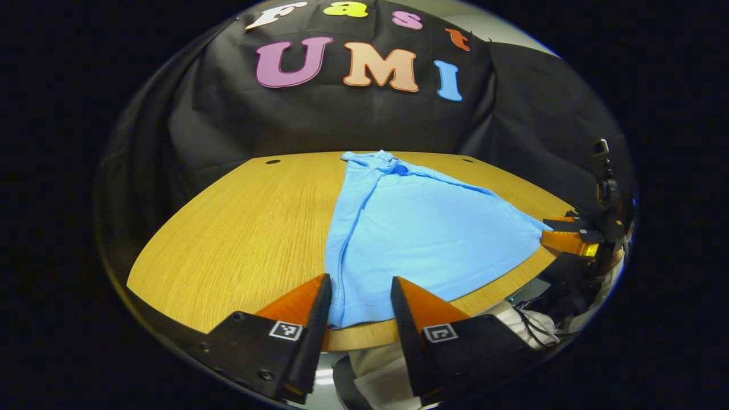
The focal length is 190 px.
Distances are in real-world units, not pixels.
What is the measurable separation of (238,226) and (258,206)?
0.220 feet

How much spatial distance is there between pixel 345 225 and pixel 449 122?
32.20 inches

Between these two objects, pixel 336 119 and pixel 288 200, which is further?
pixel 336 119

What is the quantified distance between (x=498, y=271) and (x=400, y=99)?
0.770 m

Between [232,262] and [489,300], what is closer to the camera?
[489,300]

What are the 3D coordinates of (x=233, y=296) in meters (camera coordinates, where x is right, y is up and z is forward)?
(-0.122, -0.092, 0.117)

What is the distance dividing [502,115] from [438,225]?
91.6 centimetres

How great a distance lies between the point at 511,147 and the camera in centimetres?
62.2

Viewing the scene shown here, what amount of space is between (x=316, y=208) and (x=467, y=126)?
886 millimetres

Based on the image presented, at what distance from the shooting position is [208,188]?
1.154ft

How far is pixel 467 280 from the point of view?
14.9 cm

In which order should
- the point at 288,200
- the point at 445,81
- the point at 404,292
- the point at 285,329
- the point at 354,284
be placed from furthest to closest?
1. the point at 445,81
2. the point at 288,200
3. the point at 354,284
4. the point at 404,292
5. the point at 285,329

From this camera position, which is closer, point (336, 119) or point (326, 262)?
point (326, 262)

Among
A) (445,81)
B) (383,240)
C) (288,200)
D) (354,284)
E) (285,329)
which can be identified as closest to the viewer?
(285,329)

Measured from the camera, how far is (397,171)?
1.423 ft

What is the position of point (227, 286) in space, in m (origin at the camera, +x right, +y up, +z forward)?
(-0.135, -0.086, 0.127)

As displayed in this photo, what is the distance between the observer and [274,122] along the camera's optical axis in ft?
1.871

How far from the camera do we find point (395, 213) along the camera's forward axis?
0.870 ft

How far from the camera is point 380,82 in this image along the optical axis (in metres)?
0.573

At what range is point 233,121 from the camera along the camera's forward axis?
50.7cm

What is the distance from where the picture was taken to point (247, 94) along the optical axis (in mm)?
466

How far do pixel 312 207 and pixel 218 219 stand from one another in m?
0.167

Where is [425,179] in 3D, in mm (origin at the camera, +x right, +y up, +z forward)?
(143, 79, 402)
